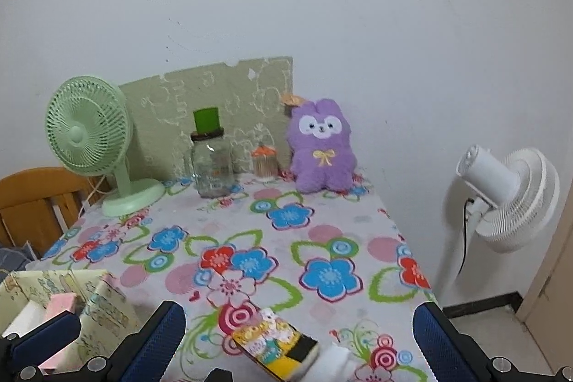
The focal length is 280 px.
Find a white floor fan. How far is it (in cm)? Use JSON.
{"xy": [511, 199], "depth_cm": 53.6}
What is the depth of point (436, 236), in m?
0.840
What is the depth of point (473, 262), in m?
0.935
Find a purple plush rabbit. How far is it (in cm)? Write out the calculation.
Position in the image: (322, 147)
Edge pixels: (291, 149), (350, 144)
Size in the image = sqrt((350 - 291)**2 + (149 - 144)**2) = 59 px
True size ~ 12.9 cm
Depth = focal length * true size / size in the image = 280 * 12.9 / 59 = 61.2 cm
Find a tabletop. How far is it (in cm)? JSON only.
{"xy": [336, 232], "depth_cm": 45.0}
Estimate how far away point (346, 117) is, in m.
0.648
